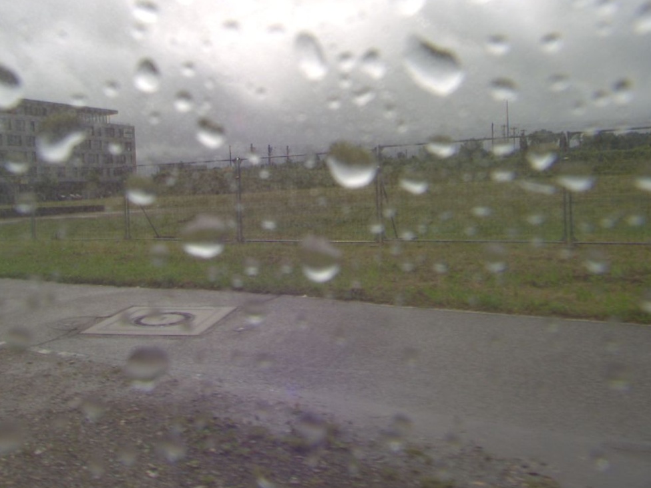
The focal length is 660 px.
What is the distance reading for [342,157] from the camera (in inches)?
538

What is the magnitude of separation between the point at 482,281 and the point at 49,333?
5053 millimetres

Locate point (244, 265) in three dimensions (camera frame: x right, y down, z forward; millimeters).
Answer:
(-1325, 330, 10601)

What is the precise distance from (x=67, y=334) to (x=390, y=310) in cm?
331

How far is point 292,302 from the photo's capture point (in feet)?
25.0

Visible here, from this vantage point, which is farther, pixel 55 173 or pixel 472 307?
pixel 55 173

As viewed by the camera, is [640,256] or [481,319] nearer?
[481,319]

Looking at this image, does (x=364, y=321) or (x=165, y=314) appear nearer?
(x=364, y=321)

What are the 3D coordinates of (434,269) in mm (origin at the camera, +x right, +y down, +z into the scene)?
(1494, 331, 9399)

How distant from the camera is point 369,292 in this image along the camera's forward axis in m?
7.67

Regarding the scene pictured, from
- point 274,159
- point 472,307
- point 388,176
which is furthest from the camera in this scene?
point 274,159

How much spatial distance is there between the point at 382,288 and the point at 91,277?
4502 millimetres

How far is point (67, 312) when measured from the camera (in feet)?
23.9

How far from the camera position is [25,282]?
392 inches

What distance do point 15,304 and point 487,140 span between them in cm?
836

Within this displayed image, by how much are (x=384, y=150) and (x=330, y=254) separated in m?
2.66

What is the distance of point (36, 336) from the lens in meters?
6.29

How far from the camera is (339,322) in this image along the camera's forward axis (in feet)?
21.1

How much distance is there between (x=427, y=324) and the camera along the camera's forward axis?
6488mm

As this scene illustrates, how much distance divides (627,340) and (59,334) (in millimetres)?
5136

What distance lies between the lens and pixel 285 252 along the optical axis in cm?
1227

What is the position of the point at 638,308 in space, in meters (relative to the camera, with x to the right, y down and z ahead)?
(2.90, 0.57, 6.52)

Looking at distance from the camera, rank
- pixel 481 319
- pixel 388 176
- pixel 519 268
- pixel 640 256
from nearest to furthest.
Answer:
pixel 481 319, pixel 519 268, pixel 640 256, pixel 388 176
